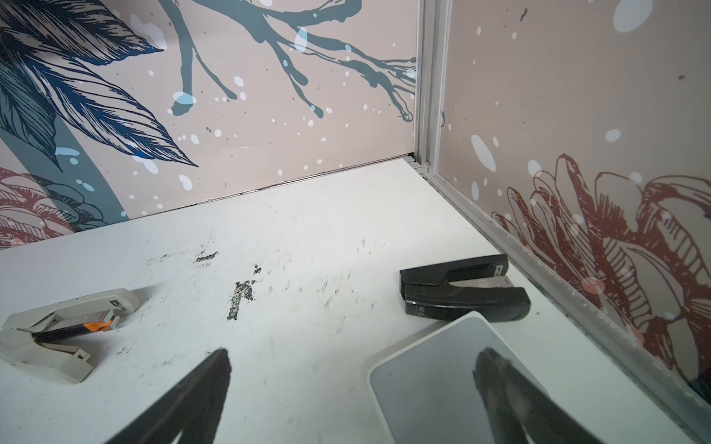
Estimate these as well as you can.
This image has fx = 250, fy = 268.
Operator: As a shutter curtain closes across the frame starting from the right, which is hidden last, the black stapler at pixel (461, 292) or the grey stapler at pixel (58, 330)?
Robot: The grey stapler
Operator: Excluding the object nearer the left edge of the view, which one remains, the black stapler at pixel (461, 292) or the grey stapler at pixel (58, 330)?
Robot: The black stapler
